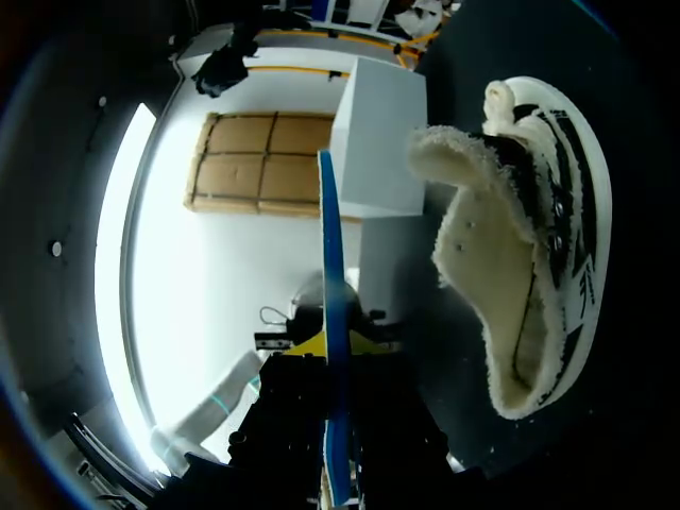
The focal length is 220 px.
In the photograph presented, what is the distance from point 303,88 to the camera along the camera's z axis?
1.581 metres

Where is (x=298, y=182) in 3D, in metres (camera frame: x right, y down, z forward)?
(-0.278, -0.468, 1.441)

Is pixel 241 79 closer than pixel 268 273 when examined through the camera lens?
Yes

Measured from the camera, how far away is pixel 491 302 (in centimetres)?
12.7

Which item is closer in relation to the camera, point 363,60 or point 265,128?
point 363,60

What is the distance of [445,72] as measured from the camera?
0.256 meters

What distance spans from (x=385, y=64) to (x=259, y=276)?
1445mm

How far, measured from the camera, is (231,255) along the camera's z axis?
147.0 centimetres

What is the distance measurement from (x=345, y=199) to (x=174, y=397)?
224.4 cm

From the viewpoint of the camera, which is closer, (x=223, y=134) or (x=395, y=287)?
(x=395, y=287)

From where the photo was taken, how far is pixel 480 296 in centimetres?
12.9

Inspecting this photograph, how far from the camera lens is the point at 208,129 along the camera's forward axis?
4.514 feet

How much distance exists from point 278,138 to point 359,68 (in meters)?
1.324

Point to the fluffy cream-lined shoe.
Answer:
[537,203]

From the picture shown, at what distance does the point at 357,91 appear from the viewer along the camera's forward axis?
309 millimetres

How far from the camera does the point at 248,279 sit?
1.480m

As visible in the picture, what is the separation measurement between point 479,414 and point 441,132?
0.260 metres

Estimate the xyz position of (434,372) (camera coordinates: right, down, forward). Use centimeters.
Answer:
(13.3, 16.9, 26.6)
